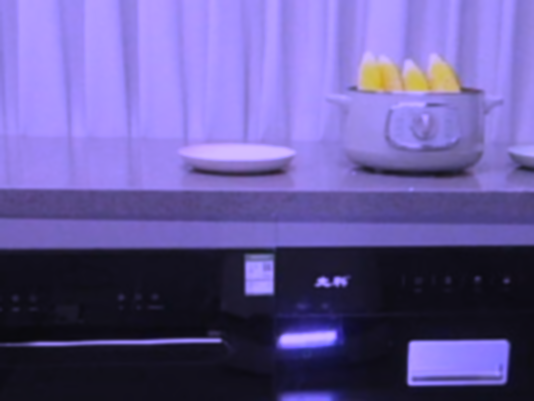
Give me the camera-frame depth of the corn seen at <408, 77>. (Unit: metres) 1.53
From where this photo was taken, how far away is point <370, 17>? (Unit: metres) 1.82
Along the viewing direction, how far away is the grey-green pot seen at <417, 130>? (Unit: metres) 1.34
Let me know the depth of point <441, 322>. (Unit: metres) 1.31
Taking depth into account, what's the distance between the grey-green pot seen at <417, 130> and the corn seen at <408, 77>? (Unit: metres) 0.22
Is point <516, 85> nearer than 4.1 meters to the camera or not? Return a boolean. true
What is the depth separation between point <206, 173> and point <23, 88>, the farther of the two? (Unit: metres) 0.45
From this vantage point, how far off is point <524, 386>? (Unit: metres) 1.34
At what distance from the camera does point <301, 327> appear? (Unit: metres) 1.30
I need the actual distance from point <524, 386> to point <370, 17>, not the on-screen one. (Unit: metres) 0.86
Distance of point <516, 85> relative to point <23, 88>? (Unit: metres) 1.05
